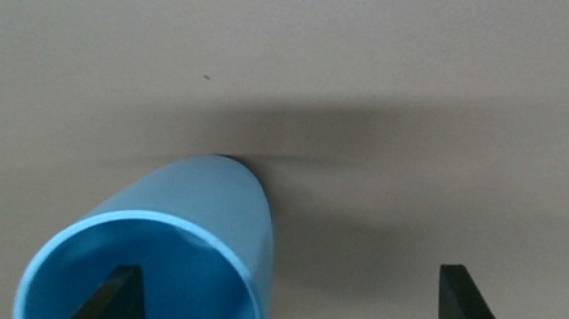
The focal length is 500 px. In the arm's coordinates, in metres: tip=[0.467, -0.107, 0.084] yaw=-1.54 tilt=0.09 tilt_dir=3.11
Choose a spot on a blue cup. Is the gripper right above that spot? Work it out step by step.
Blue cup: pixel (158, 282)
Going straight down, the gripper lands at: (304, 182)
Offset right in the image: about -0.060 m
Offset up in the image: about -0.027 m
Image right, in the arm's axes = (cos(yaw), sin(yaw)) = (cos(-1.54), sin(-1.54)) = (0.031, -1.000)
Image up, in the arm's axes = (-sin(yaw), cos(yaw)) = (1.000, 0.031)
Move = offset right * image right + offset up * image up = -0.060 * (0.031, -1.000) + (-0.027) * (1.000, 0.031) = (-0.029, 0.059) m
Target = tip + move = (0.467, -0.107) + (-0.029, 0.059) = (0.438, -0.048) m
Length of the move = sqrt((-0.029)^2 + 0.059^2) = 0.066 m
Lined up (within 0.02 m)? 0.066 >= 0.02, so no
